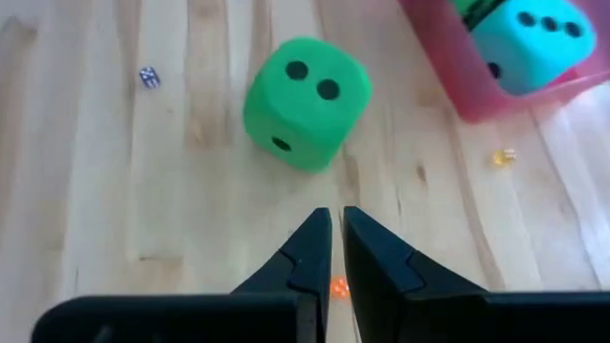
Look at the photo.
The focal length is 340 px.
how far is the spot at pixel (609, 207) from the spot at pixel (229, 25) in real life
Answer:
423 mm
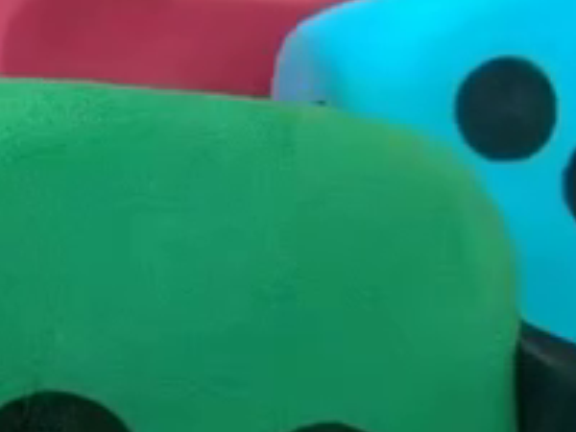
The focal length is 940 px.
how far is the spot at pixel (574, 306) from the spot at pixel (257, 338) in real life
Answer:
87 mm
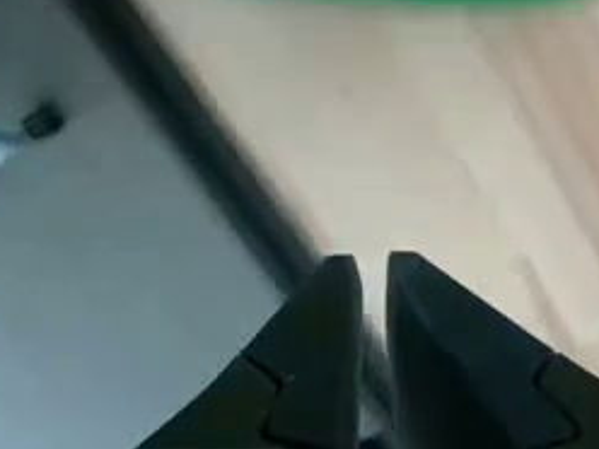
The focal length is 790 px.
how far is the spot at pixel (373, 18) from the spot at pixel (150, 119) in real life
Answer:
70 mm
